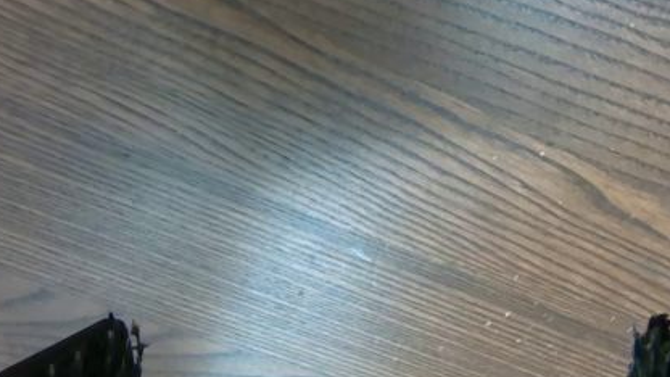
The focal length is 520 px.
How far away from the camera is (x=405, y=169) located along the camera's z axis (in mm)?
214

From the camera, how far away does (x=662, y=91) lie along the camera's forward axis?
0.617 feet

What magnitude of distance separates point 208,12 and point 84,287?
5.78 inches

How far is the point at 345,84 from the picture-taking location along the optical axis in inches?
7.76

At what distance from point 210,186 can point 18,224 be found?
8.8cm

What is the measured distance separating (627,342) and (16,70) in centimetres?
29.8

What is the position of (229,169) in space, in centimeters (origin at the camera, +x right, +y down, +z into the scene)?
(-4.2, -0.8, 21.9)

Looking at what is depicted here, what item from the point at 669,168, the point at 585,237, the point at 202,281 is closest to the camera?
the point at 669,168

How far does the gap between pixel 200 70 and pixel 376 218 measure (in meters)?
0.093

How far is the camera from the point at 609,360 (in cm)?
26.2

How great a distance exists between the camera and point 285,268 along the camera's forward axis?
0.800ft

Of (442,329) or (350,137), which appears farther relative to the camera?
(442,329)

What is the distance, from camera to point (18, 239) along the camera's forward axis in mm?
245

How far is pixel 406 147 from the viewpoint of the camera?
0.208m

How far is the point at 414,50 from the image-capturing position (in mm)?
188

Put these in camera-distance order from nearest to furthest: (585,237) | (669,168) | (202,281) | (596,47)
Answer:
1. (596,47)
2. (669,168)
3. (585,237)
4. (202,281)

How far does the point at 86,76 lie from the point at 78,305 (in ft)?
0.384

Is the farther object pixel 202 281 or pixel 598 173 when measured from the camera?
pixel 202 281

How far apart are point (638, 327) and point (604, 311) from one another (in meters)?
0.023

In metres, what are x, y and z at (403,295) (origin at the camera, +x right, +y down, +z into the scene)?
(0.033, 0.050, 0.248)

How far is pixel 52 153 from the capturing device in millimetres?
221

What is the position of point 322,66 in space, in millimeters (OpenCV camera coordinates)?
(-4, -45, 194)

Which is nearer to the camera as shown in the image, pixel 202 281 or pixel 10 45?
pixel 10 45
